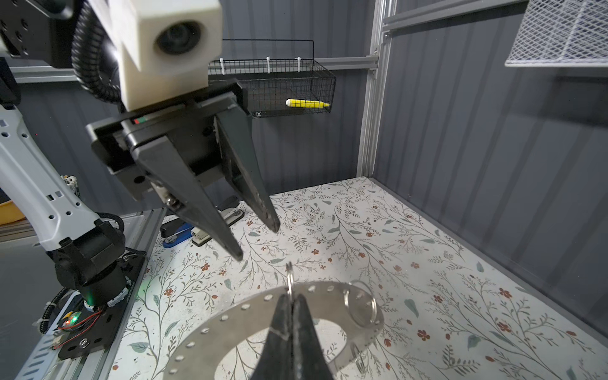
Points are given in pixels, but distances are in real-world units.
Between the spot at pixel (390,274) and the spot at pixel (173,28), the distance is 48.8 centimeters.
Looking through the camera, the spot at pixel (378,261) is about 46.6 centimeters away.
Seen from the camera, the spot at pixel (163,271) lies at a depth of 46.8 centimeters.
